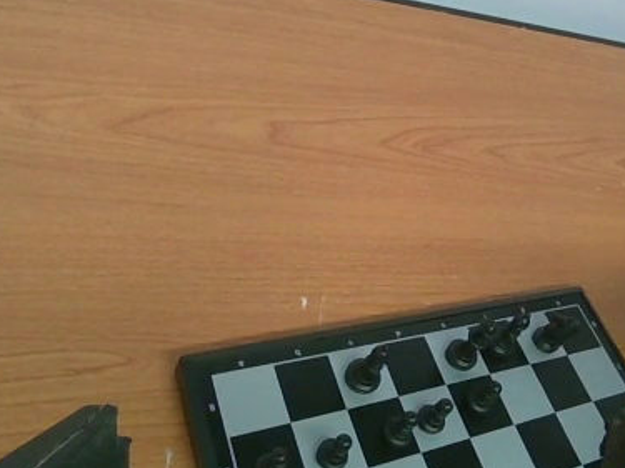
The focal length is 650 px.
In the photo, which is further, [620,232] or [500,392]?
[620,232]

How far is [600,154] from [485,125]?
0.120 metres

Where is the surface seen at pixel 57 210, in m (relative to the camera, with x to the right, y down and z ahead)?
(-0.146, -0.014, 0.384)

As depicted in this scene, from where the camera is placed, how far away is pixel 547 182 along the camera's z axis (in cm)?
53.4

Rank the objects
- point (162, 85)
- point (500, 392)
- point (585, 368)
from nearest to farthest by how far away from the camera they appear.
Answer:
point (500, 392), point (585, 368), point (162, 85)

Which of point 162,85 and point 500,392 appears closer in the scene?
point 500,392

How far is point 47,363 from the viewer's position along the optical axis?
1.086 feet

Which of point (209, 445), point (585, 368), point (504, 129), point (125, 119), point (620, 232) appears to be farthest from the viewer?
point (504, 129)

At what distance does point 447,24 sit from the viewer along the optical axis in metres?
0.640

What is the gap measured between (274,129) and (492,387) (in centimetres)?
23.6

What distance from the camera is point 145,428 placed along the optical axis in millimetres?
325

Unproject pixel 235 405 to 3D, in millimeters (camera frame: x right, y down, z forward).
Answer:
(-37, 84, 328)

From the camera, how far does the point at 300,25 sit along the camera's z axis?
1.848 ft

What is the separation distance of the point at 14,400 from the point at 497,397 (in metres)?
0.251

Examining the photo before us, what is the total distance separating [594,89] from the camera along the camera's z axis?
2.132ft

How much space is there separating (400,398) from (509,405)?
6.8cm

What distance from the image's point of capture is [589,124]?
1.993 ft

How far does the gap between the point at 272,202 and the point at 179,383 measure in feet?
0.469

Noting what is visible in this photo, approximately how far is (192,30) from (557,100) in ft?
1.143

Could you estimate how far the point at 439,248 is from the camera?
451mm

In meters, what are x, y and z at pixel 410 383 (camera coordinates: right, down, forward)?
(0.055, 0.083, 0.361)

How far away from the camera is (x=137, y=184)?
1.353ft

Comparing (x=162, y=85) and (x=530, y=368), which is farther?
(x=162, y=85)
